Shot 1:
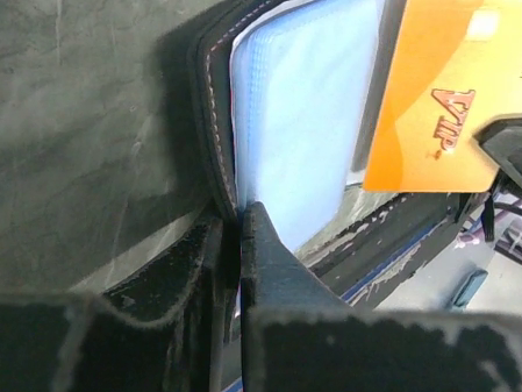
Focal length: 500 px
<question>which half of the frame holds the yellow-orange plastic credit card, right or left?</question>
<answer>right</answer>
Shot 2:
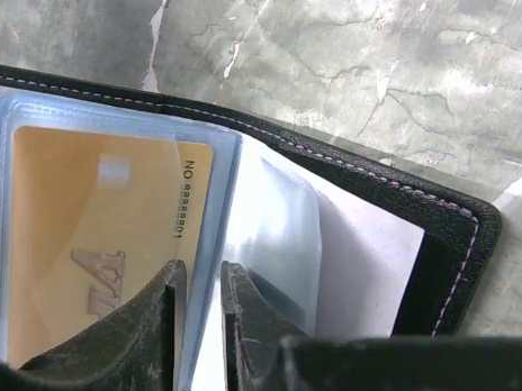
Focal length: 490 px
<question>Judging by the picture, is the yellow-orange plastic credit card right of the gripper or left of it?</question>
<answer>left</answer>
